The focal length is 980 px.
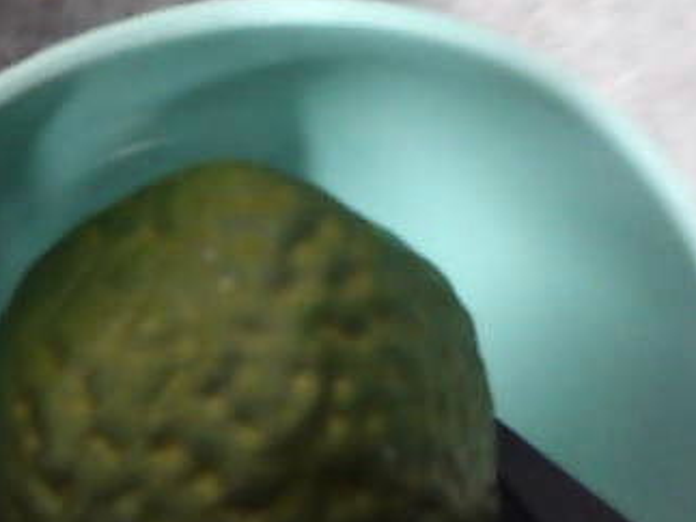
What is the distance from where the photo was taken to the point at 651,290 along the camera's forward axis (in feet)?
0.50

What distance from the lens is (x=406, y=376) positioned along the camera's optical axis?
0.08m

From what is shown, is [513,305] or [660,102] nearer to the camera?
[513,305]

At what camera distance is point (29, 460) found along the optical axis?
0.248ft

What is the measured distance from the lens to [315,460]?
73 mm

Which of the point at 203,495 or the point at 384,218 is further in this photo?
the point at 384,218

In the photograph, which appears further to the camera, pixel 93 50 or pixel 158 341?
pixel 93 50

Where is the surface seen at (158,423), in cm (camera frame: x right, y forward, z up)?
(-1.4, 7.2, -1.2)

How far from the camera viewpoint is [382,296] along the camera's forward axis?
0.08 metres

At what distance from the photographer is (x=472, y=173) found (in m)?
0.15

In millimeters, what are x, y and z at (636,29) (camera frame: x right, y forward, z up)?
(50, 175, 41)

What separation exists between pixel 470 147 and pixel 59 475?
89mm

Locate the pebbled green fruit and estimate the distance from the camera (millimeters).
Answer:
(240, 423), 73 millimeters

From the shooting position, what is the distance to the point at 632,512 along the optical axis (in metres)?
0.12

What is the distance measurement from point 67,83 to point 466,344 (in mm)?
65

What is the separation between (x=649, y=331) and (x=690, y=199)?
4.7 centimetres

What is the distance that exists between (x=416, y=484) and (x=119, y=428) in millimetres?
23

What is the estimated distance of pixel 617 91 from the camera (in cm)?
17.6
